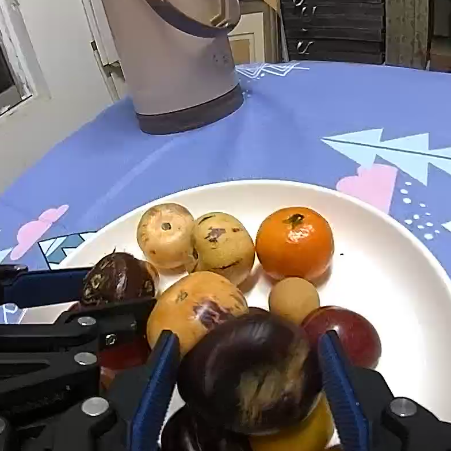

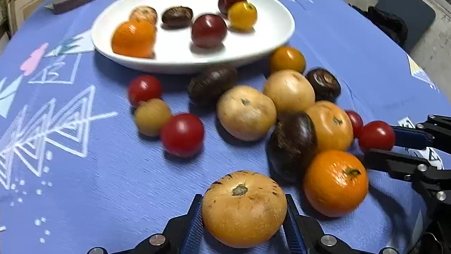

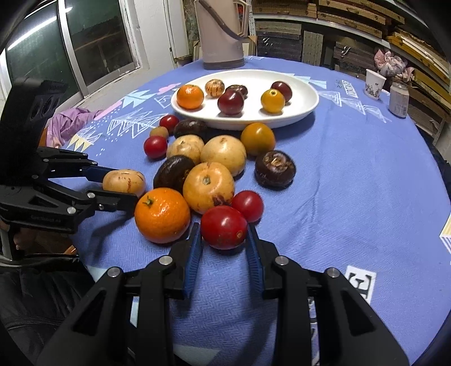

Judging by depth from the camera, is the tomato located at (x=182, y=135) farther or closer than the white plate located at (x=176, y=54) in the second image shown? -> closer
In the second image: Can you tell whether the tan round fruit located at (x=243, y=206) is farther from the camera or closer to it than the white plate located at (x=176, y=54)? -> closer
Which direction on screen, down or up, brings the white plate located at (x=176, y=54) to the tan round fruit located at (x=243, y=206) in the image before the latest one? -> down
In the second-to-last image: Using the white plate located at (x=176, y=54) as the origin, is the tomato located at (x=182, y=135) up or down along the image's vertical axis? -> down
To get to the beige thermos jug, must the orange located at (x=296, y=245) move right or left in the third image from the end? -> left
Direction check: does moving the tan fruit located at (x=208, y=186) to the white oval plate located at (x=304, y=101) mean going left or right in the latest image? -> right
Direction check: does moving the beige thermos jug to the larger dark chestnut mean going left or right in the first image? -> right
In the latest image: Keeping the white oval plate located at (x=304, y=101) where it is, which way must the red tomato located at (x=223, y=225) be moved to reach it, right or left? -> right
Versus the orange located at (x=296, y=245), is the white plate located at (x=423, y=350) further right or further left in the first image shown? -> right
